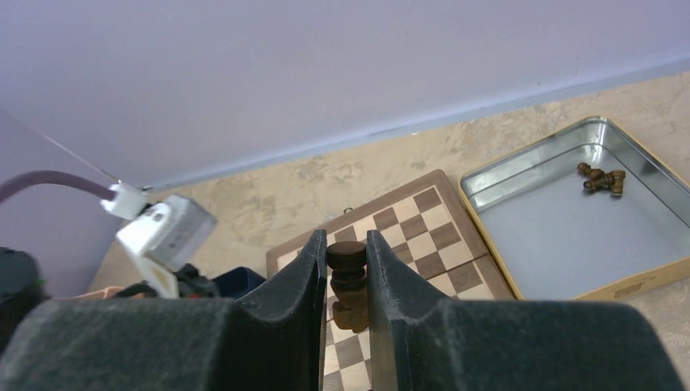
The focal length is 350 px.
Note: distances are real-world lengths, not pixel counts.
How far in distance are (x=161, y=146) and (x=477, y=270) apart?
0.653m

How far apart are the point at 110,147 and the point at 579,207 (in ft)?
2.791

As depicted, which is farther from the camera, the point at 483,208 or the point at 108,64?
the point at 108,64

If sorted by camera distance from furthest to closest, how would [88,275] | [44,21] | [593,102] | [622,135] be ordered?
1. [88,275]
2. [44,21]
3. [593,102]
4. [622,135]

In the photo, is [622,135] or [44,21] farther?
[44,21]

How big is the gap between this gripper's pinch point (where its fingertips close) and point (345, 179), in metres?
0.441

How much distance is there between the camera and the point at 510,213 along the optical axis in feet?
1.427

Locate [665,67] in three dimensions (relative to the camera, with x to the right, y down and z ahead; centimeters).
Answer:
(41.2, -17.6, 45.8)

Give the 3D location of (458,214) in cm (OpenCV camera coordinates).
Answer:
(13.2, 1.6, 43.8)

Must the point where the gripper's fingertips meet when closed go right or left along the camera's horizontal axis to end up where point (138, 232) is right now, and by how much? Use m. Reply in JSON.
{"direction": "left", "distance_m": 0.126}

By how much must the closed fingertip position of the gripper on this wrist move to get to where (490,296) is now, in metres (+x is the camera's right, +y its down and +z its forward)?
(0.148, 0.085, 0.222)

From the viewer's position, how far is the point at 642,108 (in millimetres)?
438

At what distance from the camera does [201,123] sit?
655 millimetres

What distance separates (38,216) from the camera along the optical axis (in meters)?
0.697

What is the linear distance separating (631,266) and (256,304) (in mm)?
413

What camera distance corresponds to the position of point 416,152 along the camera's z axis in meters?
0.556

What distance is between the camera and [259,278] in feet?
1.646

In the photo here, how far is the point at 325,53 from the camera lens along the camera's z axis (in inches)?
20.17

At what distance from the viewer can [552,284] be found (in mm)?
372

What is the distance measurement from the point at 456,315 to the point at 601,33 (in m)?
0.569

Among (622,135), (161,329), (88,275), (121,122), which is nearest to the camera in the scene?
(161,329)

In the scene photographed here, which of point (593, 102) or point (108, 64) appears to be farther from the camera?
point (108, 64)

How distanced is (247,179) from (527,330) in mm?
706

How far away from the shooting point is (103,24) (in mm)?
503

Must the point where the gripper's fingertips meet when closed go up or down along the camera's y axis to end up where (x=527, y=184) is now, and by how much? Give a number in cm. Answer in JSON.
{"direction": "up", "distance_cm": 3.6}

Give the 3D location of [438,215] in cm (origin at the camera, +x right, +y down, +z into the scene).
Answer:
(11.0, 1.8, 44.9)

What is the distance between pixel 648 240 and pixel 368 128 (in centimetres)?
41.9
